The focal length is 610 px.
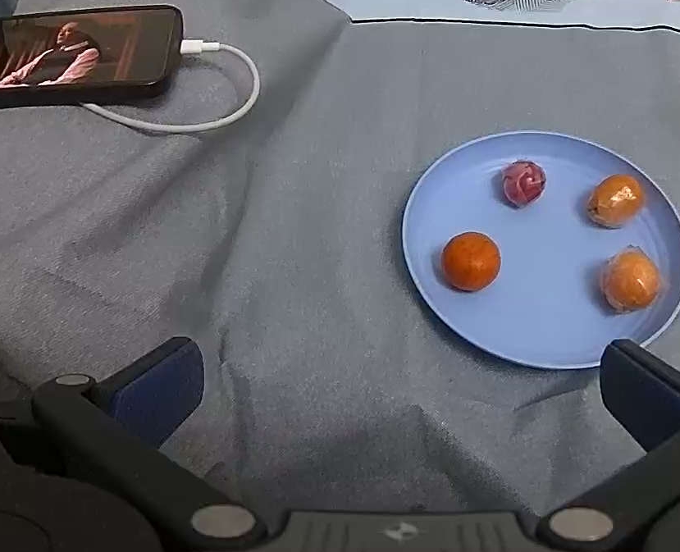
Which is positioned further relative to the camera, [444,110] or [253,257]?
[444,110]

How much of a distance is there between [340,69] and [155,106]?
260 millimetres

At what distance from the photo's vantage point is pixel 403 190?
1.489ft

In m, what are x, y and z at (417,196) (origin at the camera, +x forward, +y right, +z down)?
(0.425, 0.054, -0.056)

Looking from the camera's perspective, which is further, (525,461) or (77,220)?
(525,461)

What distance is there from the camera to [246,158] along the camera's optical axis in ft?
1.375

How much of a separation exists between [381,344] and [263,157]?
175mm

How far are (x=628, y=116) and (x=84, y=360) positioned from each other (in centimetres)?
47.2

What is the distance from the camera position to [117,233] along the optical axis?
10.93 inches

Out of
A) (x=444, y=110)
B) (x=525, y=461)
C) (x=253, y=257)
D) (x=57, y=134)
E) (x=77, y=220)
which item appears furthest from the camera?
(x=444, y=110)

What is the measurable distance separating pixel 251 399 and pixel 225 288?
3.17 inches

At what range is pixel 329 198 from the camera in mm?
450

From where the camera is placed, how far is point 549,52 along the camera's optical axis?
1.783 ft

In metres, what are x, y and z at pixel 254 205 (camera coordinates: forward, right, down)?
(0.433, -0.061, -0.050)

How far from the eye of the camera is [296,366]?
364 millimetres

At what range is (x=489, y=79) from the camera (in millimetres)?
529

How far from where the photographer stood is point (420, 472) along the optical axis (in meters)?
0.333

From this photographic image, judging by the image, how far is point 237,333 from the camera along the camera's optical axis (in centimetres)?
38.0

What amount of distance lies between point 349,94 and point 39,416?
47.2 centimetres

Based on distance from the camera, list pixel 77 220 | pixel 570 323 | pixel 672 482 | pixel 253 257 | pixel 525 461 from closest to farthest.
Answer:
pixel 672 482 < pixel 77 220 < pixel 525 461 < pixel 570 323 < pixel 253 257

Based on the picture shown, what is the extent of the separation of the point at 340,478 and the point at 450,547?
11.33 inches

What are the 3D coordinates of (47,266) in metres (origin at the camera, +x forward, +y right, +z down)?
(0.240, -0.125, -0.001)

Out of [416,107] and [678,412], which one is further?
[416,107]
